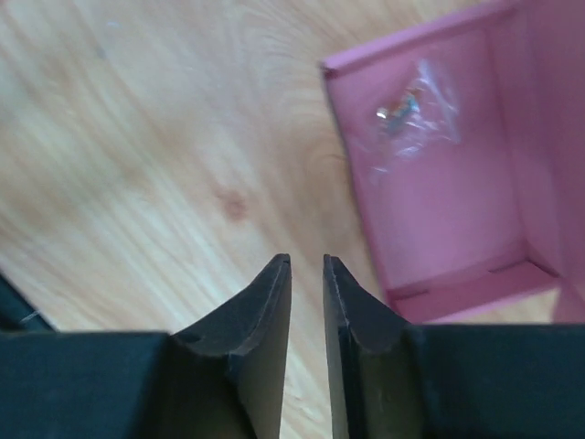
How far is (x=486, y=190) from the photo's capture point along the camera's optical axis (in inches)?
7.51

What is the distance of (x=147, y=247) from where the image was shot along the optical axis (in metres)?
0.197

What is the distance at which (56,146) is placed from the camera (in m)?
0.184

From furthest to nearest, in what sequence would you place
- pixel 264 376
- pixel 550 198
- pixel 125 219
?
pixel 125 219 → pixel 550 198 → pixel 264 376

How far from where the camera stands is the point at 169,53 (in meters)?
0.174

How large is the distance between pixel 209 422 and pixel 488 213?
0.184 metres

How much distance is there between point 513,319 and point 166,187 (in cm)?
19.5

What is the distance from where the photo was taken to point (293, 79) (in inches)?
6.97

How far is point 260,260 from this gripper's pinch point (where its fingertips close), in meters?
0.052

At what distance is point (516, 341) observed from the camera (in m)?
0.032

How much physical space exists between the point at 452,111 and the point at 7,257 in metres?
0.227

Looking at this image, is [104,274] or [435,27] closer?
[435,27]

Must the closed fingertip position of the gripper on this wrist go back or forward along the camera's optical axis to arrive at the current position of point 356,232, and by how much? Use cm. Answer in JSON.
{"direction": "forward", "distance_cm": 4.6}

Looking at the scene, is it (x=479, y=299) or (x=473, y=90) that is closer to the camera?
(x=473, y=90)

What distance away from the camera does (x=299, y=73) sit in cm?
17.6

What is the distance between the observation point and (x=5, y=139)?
0.600 ft

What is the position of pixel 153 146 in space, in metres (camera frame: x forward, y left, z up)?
(0.184, 0.064, 0.034)

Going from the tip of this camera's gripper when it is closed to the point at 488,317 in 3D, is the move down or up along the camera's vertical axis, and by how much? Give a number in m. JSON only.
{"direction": "down", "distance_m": 0.036}

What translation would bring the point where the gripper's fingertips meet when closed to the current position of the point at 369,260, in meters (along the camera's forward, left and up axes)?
(0.050, -0.039, -0.004)

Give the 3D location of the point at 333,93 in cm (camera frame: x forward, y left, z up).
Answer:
(17.9, -1.9, 5.8)

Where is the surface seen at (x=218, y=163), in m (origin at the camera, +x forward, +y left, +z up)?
(0.186, 0.034, 0.027)

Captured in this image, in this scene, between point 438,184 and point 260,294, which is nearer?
point 260,294

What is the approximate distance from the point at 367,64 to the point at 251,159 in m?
0.069

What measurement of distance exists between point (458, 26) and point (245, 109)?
0.103 metres

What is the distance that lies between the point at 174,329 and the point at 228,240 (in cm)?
5.7

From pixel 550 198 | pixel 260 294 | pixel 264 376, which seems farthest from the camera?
pixel 550 198

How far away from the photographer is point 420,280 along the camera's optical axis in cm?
20.3
